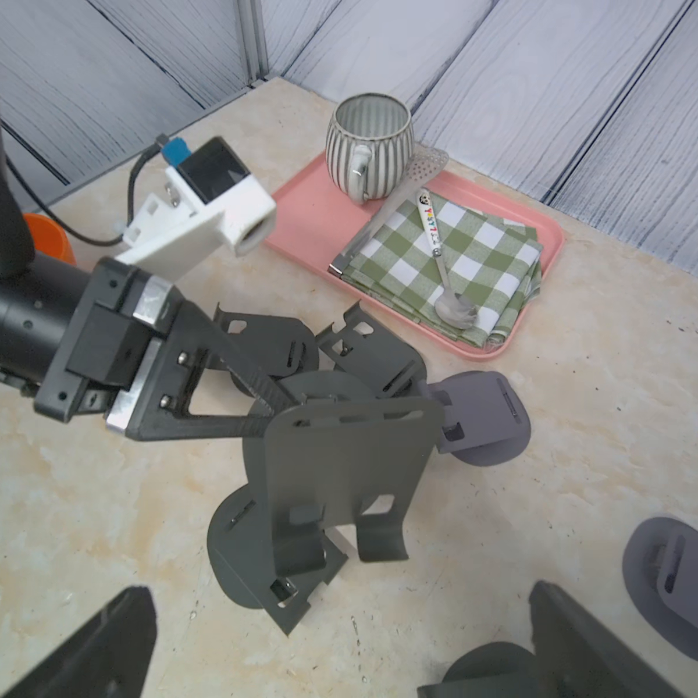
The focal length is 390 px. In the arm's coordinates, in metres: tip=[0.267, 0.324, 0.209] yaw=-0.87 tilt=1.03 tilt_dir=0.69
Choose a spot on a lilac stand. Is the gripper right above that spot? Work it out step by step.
Lilac stand: pixel (488, 418)
Going straight down, the gripper lands at: (342, 621)
Offset right in the image ≈ 0.117 m
Offset up in the image ≈ 0.131 m
Image right, in the arm's axes = (cos(yaw), sin(yaw)) = (cos(-0.87), sin(-0.87)) = (0.645, -0.764)
Image up, in the arm's axes = (-sin(yaw), cos(yaw)) = (0.764, 0.645)
Move = offset right × image right + offset up × image up = 0.117 × (0.645, -0.764) + 0.131 × (0.764, 0.645) = (0.176, -0.005) m
New position = tip + move = (0.267, 0.324) + (0.176, -0.005) = (0.443, 0.319) m
Distance to move = √(0.176² + (-0.005)²) = 0.176 m
Lined up (within 0.02 m)? 0.176 ≥ 0.02, so no
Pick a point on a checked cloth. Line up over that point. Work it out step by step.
Checked cloth: pixel (457, 267)
Going straight down, the gripper lands at: (342, 621)
Offset right in the image ≈ 0.116 m
Offset up in the image ≈ 0.292 m
Image right, in the arm's axes = (cos(yaw), sin(yaw)) = (cos(-0.87), sin(-0.87)) = (0.645, -0.764)
Image up, in the arm's axes = (-sin(yaw), cos(yaw)) = (0.764, 0.645)
Move = offset right × image right + offset up × image up = 0.116 × (0.645, -0.764) + 0.292 × (0.764, 0.645) = (0.298, 0.100) m
New position = tip + move = (0.267, 0.324) + (0.298, 0.100) = (0.565, 0.424) m
Distance to move = √(0.298² + 0.100²) = 0.314 m
Lined up before the move (within 0.02 m)? 0.314 ≥ 0.02, so no
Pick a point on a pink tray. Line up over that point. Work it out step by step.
Pink tray: pixel (488, 353)
Going straight down, the gripper lands at: (342, 621)
Offset right in the image ≈ 0.132 m
Offset up in the image ≈ 0.195 m
Image right, in the arm's axes = (cos(yaw), sin(yaw)) = (cos(-0.87), sin(-0.87)) = (0.645, -0.764)
Image up, in the arm's axes = (-sin(yaw), cos(yaw)) = (0.764, 0.645)
Move = offset right × image right + offset up × image up = 0.132 × (0.645, -0.764) + 0.195 × (0.764, 0.645) = (0.234, 0.025) m
New position = tip + move = (0.267, 0.324) + (0.234, 0.025) = (0.501, 0.349) m
Distance to move = √(0.234² + 0.025²) = 0.235 m
Lined up before the move (within 0.02 m)? 0.235 ≥ 0.02, so no
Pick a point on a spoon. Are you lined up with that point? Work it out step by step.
Spoon: pixel (433, 242)
Going straight down, the gripper lands at: (342, 621)
Offset right in the image ≈ 0.091 m
Offset up in the image ≈ 0.314 m
Image right, in the arm's axes = (cos(yaw), sin(yaw)) = (cos(-0.87), sin(-0.87)) = (0.645, -0.764)
Image up, in the arm's axes = (-sin(yaw), cos(yaw)) = (0.764, 0.645)
Move = offset right × image right + offset up × image up = 0.091 × (0.645, -0.764) + 0.314 × (0.764, 0.645) = (0.299, 0.133) m
New position = tip + move = (0.267, 0.324) + (0.299, 0.133) = (0.566, 0.457) m
Distance to move = √(0.299² + 0.133²) = 0.327 m
Lined up (within 0.02 m)? 0.327 ≥ 0.02, so no
